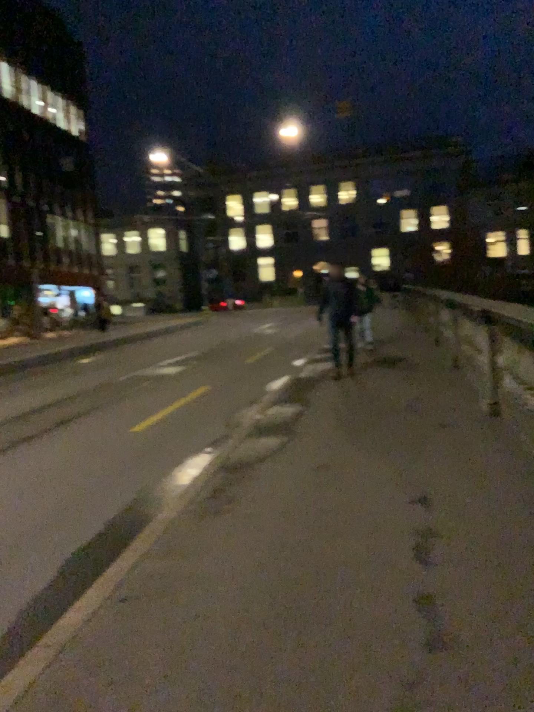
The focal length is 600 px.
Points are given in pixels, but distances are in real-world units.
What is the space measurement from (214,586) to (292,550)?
533mm

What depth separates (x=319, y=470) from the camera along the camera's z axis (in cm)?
490

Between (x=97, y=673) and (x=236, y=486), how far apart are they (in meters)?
2.30

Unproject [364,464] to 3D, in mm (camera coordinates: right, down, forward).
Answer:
(808, 954, 4895)

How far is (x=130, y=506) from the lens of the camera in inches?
185

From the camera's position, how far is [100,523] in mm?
4422

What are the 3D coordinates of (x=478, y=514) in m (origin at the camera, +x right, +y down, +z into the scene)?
(1.28, 1.00, 3.58)

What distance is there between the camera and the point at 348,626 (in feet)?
8.57

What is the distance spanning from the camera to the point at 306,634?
2.59m

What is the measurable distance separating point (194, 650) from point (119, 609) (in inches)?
23.9

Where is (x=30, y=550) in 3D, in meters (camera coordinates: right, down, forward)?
(-1.58, 1.36, 4.02)

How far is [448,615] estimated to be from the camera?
2.59 metres

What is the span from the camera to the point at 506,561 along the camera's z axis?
9.77 feet

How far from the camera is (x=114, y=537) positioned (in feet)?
13.4

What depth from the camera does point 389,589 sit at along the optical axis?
2859 mm
